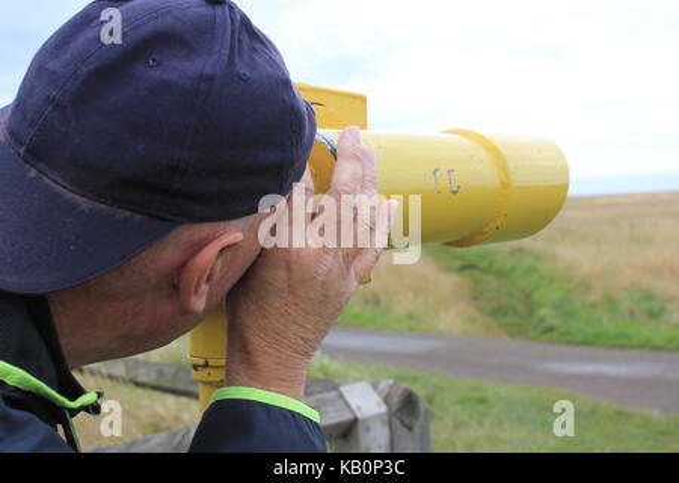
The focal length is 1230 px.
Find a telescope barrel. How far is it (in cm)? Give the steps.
Location: (462, 181)
Edge pixels: (311, 157), (565, 196)
Apparent size = sqrt((565 - 311)^2 + (196 - 157)^2) = 257 px
Real size ≈ 36.0 cm
Distance from the camera = focal length * real size / apparent size = 1230 * 36.0 / 257 = 172.3 cm
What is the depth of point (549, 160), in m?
1.82
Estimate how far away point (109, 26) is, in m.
1.31
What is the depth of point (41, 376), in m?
1.30
